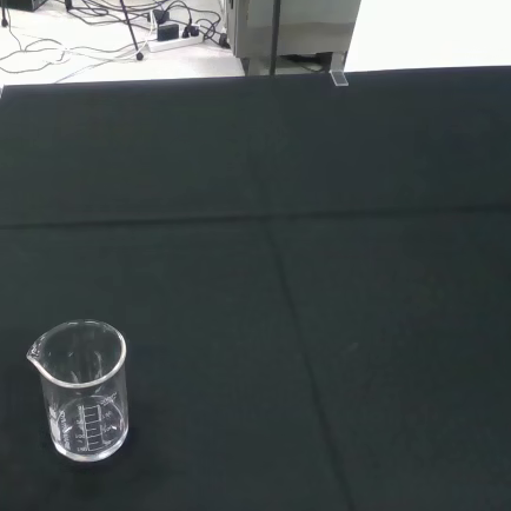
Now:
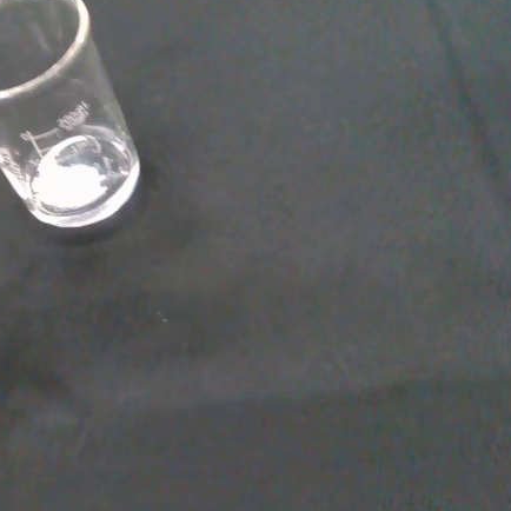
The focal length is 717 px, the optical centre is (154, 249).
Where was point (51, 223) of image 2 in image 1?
[69, 457]
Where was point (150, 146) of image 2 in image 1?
[135, 414]
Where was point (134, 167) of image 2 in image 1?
[126, 428]
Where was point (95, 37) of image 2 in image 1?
[100, 332]
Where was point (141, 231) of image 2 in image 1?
[127, 470]
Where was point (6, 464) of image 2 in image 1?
out of view
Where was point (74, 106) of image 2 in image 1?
[109, 393]
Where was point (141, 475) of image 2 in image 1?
out of view
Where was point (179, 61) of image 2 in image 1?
[154, 359]
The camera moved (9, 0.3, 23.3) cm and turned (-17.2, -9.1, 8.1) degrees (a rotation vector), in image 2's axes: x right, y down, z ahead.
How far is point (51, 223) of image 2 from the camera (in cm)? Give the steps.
Match in image 1: (69, 457)
Lens distortion: small
Corrected for the turn = (69, 457) rotated by (17.2, 9.1, -8.1) degrees = (199, 238)
Parallax in x = 199 - 51 = 148 px
Pixels from centre = 199 - 154 = 45 px
Depth = (focal length * move right - pixels from centre * move ahead) / parallax = (717 * 9 - 45 * 23.3) / 148 = (6453 - 1048.5) / 148 = 5404.5 / 148 = 36.5 cm
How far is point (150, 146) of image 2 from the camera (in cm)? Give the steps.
Match in image 1: (135, 414)
Lens distortion: small
Corrected for the turn = (135, 414) rotated by (17.2, 9.1, -8.1) degrees = (257, 190)
Parallax in x = 257 - 150 = 107 px
Pixels from centre = 257 - 154 = 103 px
Depth = (focal length * move right - pixels from centre * move ahead) / parallax = (717 * 9 - 103 * 23.3) / 107 = (6453 - 2399.9) / 107 = 4053.1 / 107 = 37.9 cm
